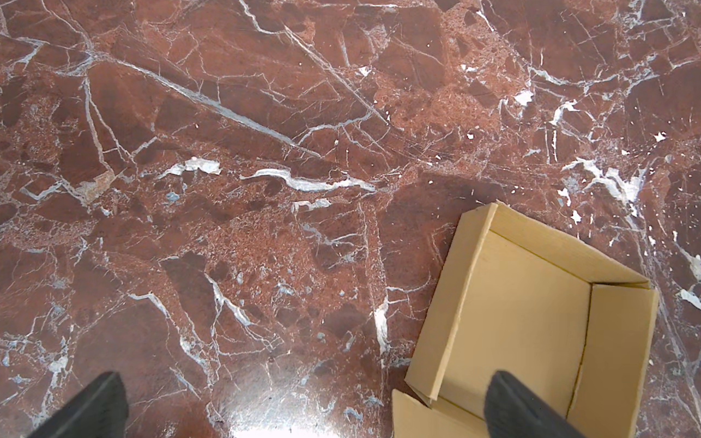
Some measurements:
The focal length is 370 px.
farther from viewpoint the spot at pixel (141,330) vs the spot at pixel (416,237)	spot at pixel (416,237)
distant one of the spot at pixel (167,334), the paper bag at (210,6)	not in view
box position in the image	(514,312)
